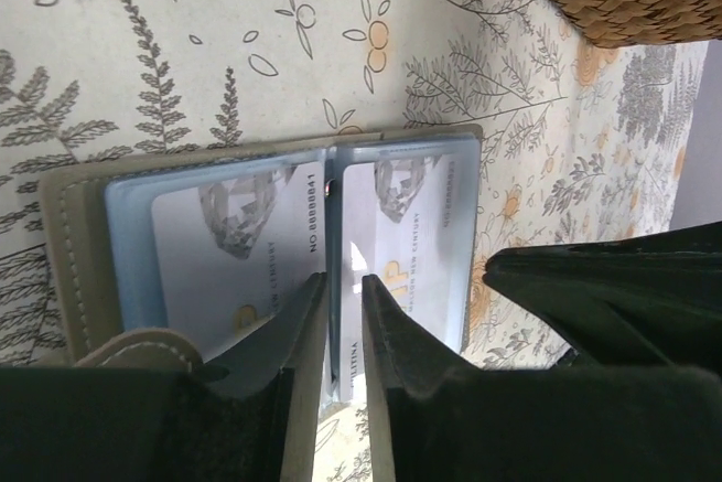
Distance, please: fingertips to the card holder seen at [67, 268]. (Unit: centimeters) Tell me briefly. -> Approximately 7.6 cm.
